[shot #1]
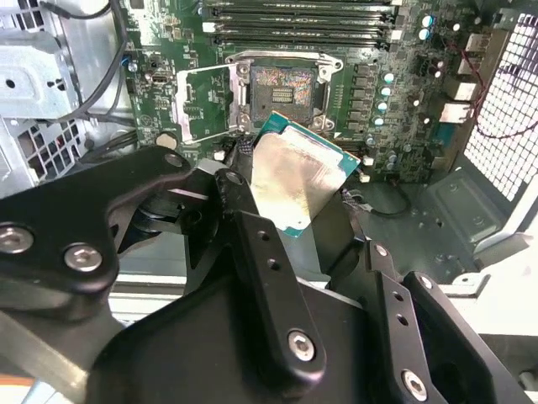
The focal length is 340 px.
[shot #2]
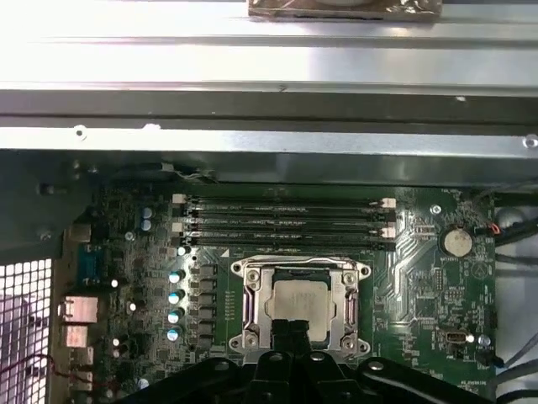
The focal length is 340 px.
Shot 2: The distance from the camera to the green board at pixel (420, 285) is 24.4cm.
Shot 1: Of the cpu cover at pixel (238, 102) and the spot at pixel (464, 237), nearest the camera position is the spot at pixel (464, 237).
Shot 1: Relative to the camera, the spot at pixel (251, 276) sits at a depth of 7.3cm.
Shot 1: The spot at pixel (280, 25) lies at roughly 27.2cm from the camera.
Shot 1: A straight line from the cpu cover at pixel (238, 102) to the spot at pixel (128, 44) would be 10.5cm long.
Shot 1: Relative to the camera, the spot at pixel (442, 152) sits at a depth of 32.2cm.
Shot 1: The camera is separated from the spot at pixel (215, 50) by 28.5cm.
